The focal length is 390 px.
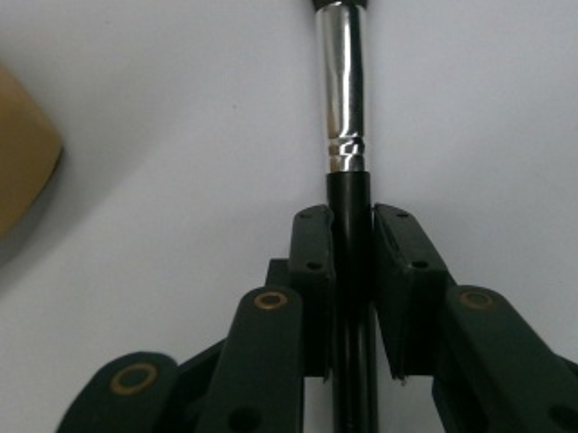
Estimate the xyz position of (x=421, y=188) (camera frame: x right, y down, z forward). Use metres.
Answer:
(0.037, -0.008, 0.109)

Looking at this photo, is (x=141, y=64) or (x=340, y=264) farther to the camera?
(x=141, y=64)

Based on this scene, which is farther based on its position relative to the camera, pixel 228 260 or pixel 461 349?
pixel 228 260

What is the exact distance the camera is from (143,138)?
4.65 inches

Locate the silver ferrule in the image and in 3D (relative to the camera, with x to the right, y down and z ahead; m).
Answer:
(344, 89), at (0.013, -0.030, 0.091)

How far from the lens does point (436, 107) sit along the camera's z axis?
110 mm

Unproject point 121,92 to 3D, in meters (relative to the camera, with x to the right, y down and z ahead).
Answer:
(-0.050, -0.037, 0.120)

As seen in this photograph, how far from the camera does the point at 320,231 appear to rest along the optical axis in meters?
0.08

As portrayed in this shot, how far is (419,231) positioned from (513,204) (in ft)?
0.15

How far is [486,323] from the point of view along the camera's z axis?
2.34 inches

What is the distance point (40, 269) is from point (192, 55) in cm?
7.7

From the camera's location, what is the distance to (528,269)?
10.4cm

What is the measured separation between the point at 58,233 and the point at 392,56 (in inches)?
4.35

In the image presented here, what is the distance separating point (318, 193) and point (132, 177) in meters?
0.06

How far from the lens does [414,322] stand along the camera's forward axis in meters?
0.07

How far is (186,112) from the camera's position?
0.385ft

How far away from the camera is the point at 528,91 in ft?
0.35

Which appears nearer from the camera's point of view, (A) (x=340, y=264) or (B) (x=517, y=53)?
(A) (x=340, y=264)
